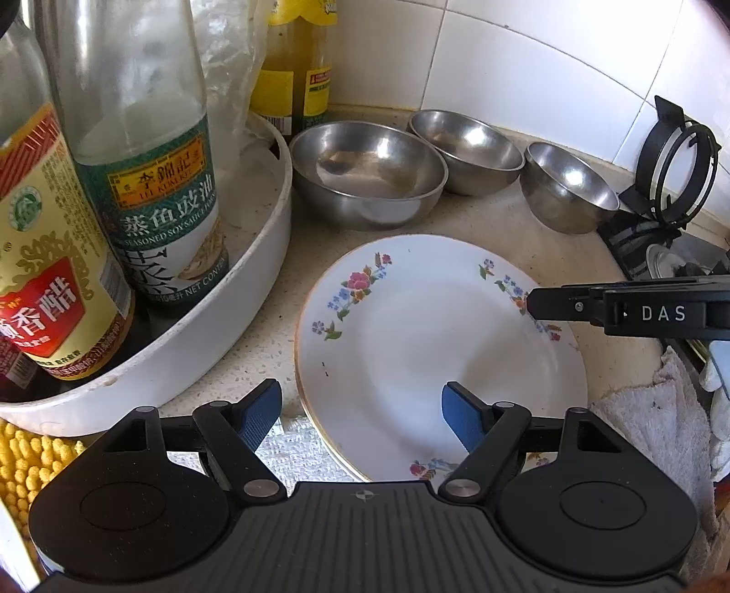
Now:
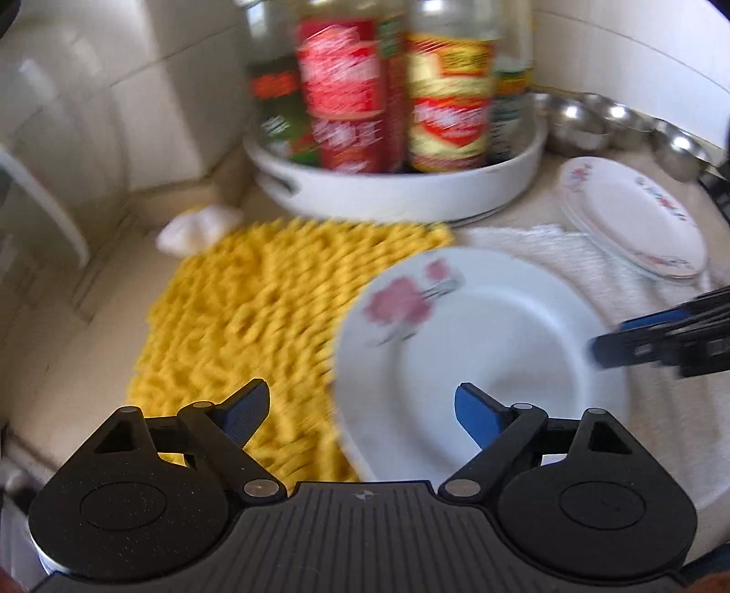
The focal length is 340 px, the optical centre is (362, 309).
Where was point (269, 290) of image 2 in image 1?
out of view
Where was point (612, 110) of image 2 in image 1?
[465, 133]
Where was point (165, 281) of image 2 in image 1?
out of view
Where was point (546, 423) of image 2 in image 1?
on the gripper
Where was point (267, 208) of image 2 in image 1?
out of view
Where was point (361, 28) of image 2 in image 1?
out of view
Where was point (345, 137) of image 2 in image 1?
out of view
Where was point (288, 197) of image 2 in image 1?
out of view
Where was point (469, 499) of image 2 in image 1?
on the gripper
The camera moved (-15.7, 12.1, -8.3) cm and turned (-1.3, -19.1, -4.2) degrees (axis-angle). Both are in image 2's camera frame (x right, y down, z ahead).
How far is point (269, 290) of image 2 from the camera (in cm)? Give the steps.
In image 1: out of view, so can't triangulate
Depth by eye ≈ 23.1 cm
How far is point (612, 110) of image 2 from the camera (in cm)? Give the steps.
In image 1: (465, 133)
Lens distortion: too large to triangulate
Depth by eye ≈ 33.6 cm
